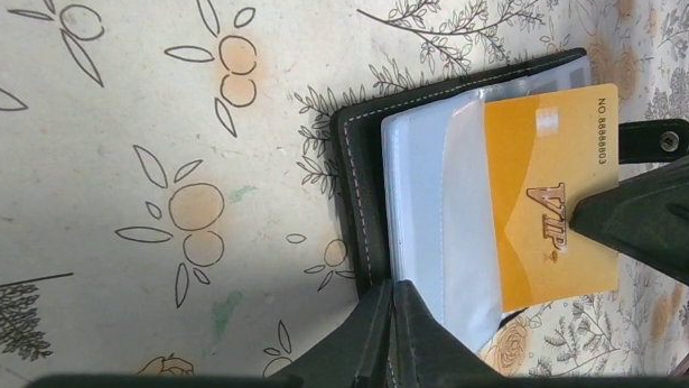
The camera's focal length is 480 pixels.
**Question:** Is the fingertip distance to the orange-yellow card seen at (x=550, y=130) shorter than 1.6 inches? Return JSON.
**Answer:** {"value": false}

